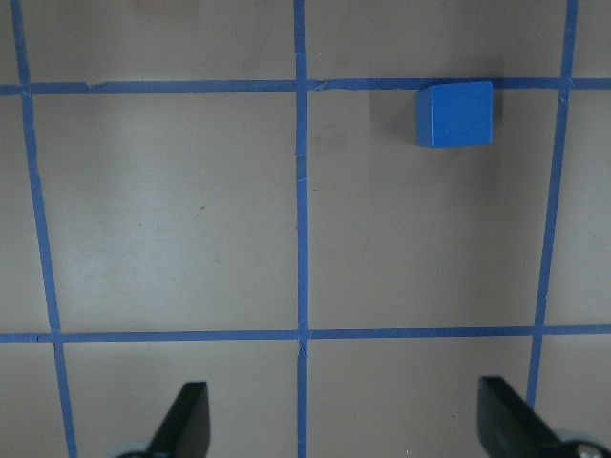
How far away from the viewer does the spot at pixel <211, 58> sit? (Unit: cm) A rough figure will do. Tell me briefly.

39 cm or so.

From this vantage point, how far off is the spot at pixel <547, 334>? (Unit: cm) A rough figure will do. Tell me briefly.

Roughly 45 cm.

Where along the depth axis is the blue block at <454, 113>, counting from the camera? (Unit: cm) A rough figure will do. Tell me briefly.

Estimated at 35 cm.

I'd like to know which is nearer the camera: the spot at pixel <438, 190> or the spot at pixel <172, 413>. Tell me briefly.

The spot at pixel <172, 413>, it seems.

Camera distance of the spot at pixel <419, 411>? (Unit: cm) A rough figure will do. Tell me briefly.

Around 47 cm.

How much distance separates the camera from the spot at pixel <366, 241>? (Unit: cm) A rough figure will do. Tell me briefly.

Approximately 43 cm.

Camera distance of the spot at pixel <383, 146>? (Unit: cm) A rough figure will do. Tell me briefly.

That's 41 cm.

